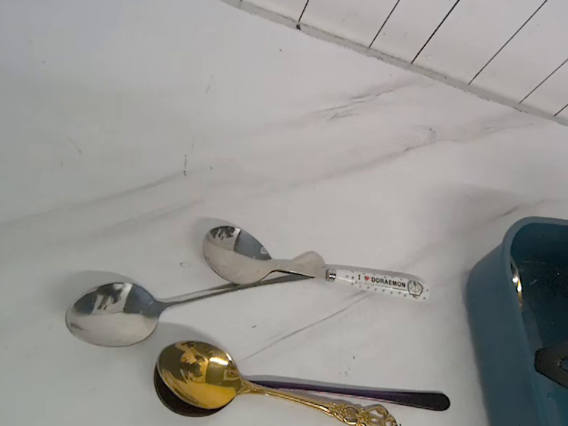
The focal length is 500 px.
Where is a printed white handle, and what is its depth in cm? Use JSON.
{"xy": [367, 278], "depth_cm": 37.0}
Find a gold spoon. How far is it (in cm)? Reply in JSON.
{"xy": [201, 374], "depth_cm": 27.9}
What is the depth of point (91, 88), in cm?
34.1
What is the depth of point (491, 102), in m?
0.549
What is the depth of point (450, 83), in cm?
52.7
